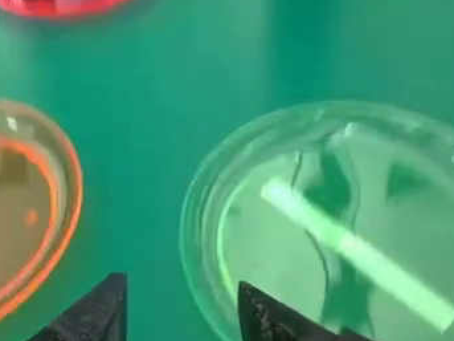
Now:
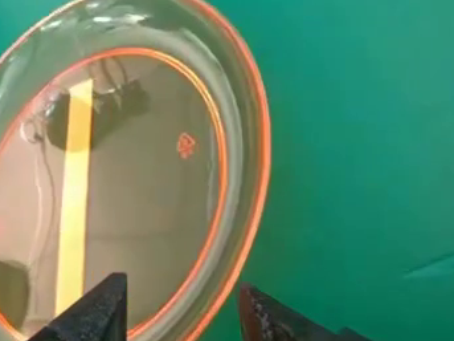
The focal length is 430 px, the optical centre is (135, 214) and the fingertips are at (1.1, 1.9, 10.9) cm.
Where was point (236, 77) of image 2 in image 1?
[72, 187]
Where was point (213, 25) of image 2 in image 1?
[68, 153]
